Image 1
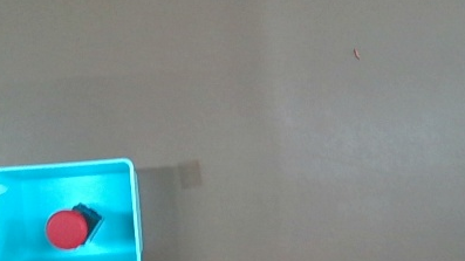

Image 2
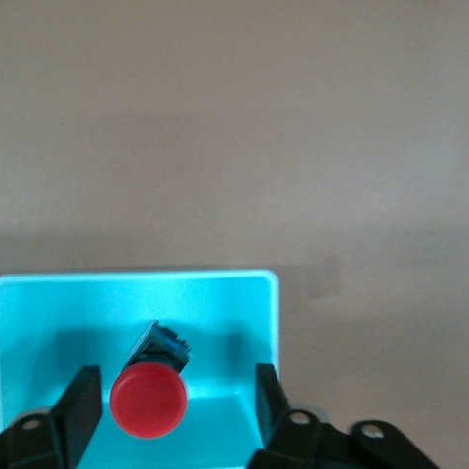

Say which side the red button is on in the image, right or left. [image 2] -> left
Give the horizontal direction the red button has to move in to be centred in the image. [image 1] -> right
